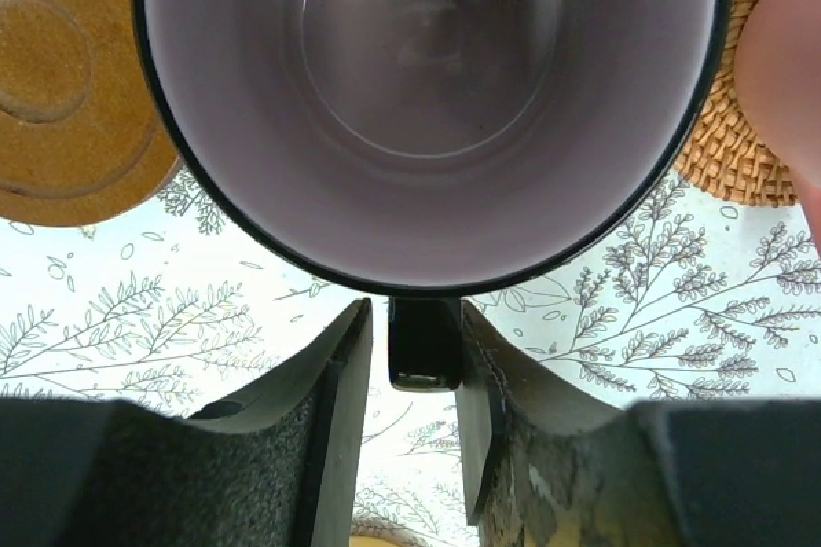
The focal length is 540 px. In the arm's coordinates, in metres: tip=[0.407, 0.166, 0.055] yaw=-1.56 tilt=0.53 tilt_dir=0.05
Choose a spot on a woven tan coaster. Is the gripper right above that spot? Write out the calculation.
Woven tan coaster: pixel (725, 161)
Going straight down, the gripper lands at: (410, 311)
Gap right in the picture ~ 0.102 m
Gap up in the picture ~ 0.034 m
Picture right, in the arm's axes = (cos(yaw), sin(yaw)) = (cos(-1.56), sin(-1.56)) = (0.011, -1.000)
Picture up, in the arm's axes = (-sin(yaw), cos(yaw)) = (1.000, 0.011)
Move = gap right * picture right + gap up * picture up = 0.102 * (0.011, -1.000) + 0.034 * (1.000, 0.011) = (0.035, -0.102) m
Target = tip + move = (0.407, 0.166) + (0.035, -0.102) = (0.442, 0.064) m
Distance to move = sqrt(0.035**2 + (-0.102)**2) = 0.108 m
Lined up (within 0.02 m)? 0.108 >= 0.02, so no
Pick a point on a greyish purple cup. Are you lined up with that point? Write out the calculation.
Greyish purple cup: pixel (425, 99)
Going straight down, the gripper lands at: (410, 311)
Gap right in the picture ~ 0.004 m
Gap up in the picture ~ 0.054 m
Picture right, in the arm's axes = (cos(yaw), sin(yaw)) = (cos(-1.56), sin(-1.56)) = (0.011, -1.000)
Picture up, in the arm's axes = (-sin(yaw), cos(yaw)) = (1.000, 0.011)
Move = gap right * picture right + gap up * picture up = 0.004 * (0.011, -1.000) + 0.054 * (1.000, 0.011) = (0.054, -0.003) m
Target = tip + move = (0.407, 0.166) + (0.054, -0.003) = (0.461, 0.163) m
Distance to move = sqrt(0.054**2 + (-0.003)**2) = 0.054 m
Lined up (within 0.02 m)? 0.054 >= 0.02, so no
